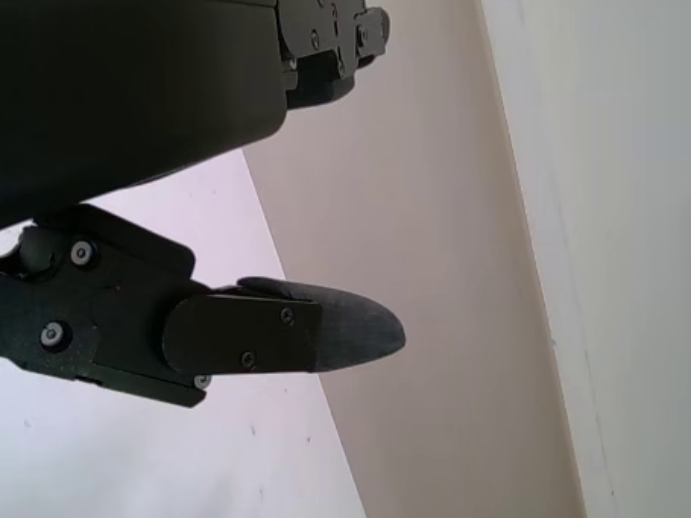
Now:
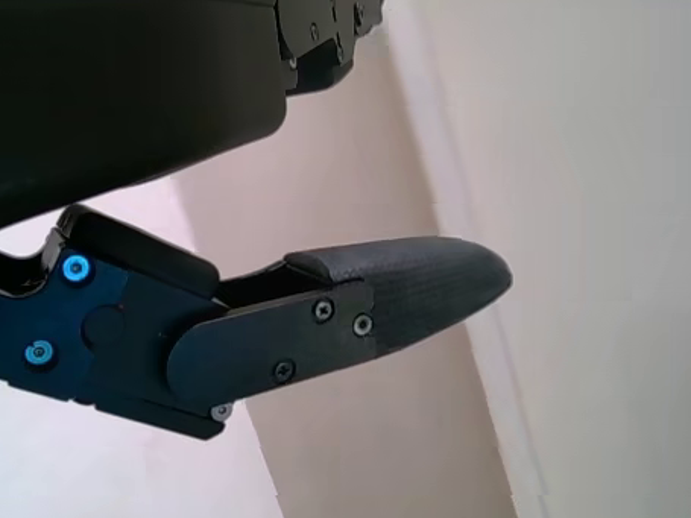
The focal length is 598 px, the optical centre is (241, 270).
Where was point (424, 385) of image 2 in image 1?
[466, 246]
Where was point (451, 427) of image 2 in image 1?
[494, 289]
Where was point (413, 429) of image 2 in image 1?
[454, 292]
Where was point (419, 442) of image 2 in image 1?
[460, 306]
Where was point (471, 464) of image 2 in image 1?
[513, 326]
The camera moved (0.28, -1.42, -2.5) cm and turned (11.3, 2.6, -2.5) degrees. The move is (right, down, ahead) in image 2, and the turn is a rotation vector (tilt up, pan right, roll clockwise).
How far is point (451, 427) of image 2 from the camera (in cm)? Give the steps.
Match in image 1: (494, 289)
Lens distortion: small
Without the rotation = (494, 289) rotated by (-11.3, -2.6, 2.5) degrees = (465, 419)
Disparity in x = 465 - 451 = 14 px
Pixels from centre = 465 - 241 = 224 px
Depth = (focal length · move right - pixels from centre · move ahead) / disparity = (598 · 0.28 - 224 · (-2.5)) / 14 = (167.44 - (-560)) / 14 = 727.44 / 14 = 52.0 cm
